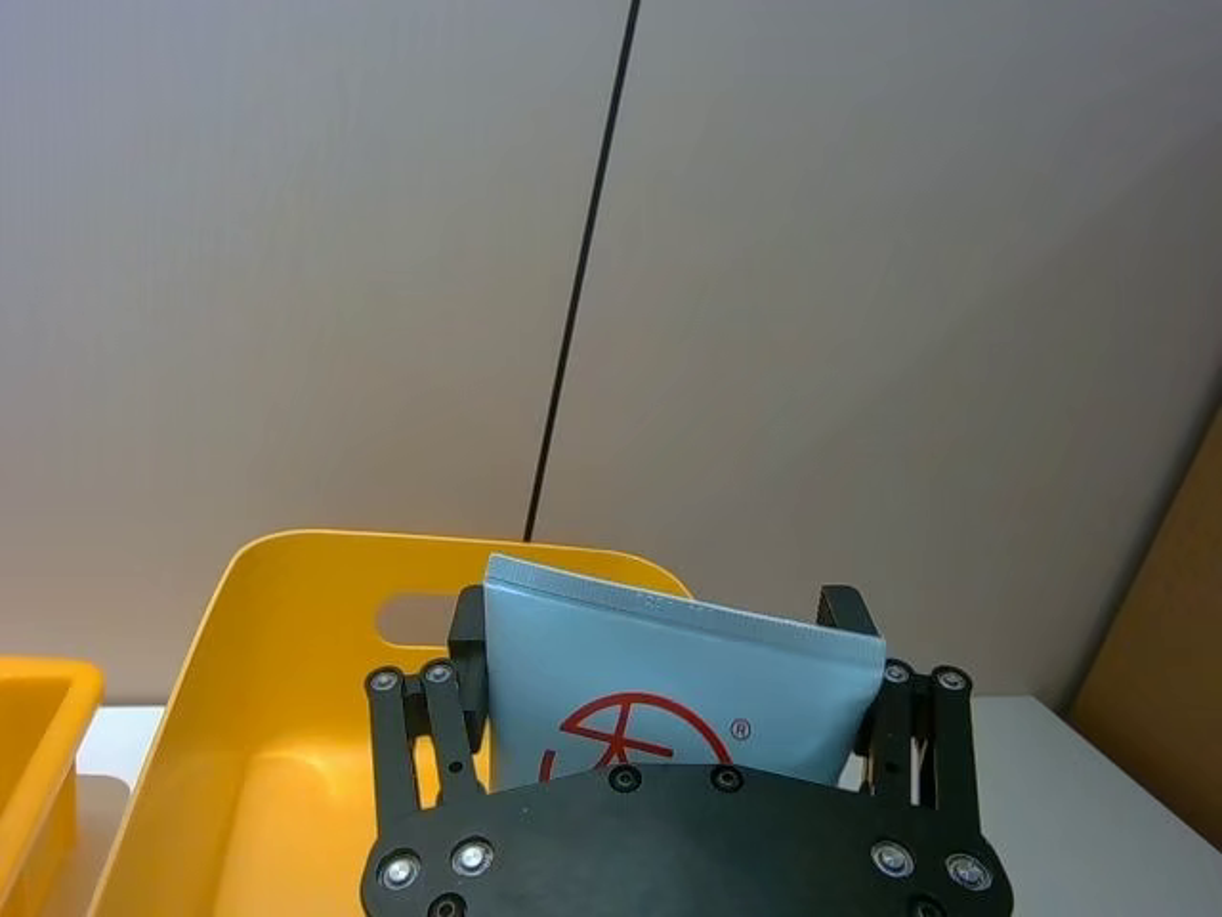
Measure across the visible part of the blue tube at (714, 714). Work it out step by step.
Actual size ≈ 8.0 cm
Edge pixels: (455, 663), (854, 742)
Size in pixels = sqrt((854 - 455)^2 + (742 - 663)^2) = 407 px
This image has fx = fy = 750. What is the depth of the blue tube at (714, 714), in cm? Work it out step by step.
Distance = focal length * actual size / size in pixels = 750 * 8.0 / 407 = 14.7 cm
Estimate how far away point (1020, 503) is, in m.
0.490
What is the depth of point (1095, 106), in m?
0.393
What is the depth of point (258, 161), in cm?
30.4
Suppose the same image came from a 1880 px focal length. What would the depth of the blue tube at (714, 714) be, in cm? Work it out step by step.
Distance = focal length * actual size / size in pixels = 1880 * 8.0 / 407 = 37.0 cm
